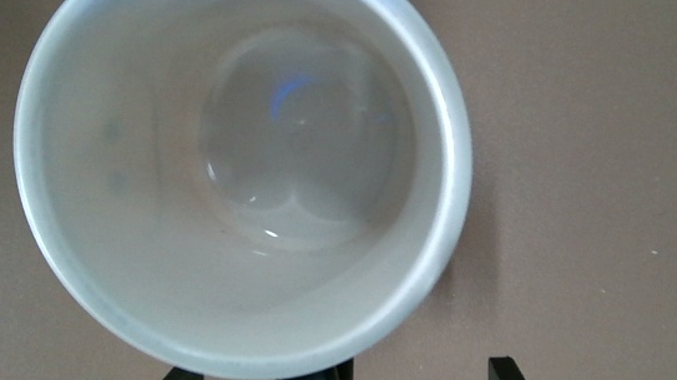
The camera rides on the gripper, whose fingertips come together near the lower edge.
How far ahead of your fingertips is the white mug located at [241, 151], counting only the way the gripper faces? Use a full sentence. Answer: The axial distance from the jaws to the white mug located at [241, 151] is 3.0 cm.
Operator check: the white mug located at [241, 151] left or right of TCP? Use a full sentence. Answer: With the gripper as reference, the white mug located at [241, 151] sits to the left.
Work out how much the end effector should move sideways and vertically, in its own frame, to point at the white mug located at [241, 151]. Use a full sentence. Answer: The in-plane displacement from the gripper axis to the white mug located at [241, 151] amounts to 4.2 cm to the left and 7.2 cm up.
